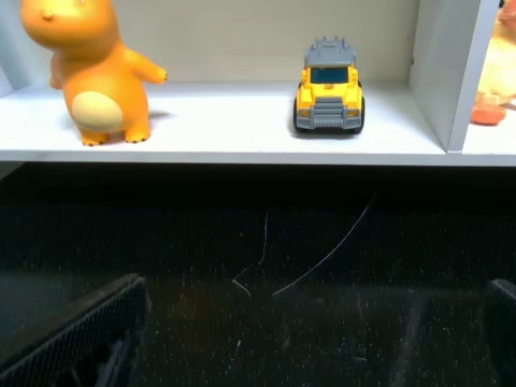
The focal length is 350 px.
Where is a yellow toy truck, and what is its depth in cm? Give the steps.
Pixel: (328, 102)
Edge pixels: (299, 85), (361, 86)
Size in the image = sqrt((361 - 299)^2 + (86 - 85)^2) = 62 px
Actual size: about 5.3 cm
Distance = focal length * actual size / size in the image = 350 * 5.3 / 62 = 29.9 cm
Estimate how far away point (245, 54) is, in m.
0.44
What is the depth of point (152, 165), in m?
0.49
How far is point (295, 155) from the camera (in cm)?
28.9
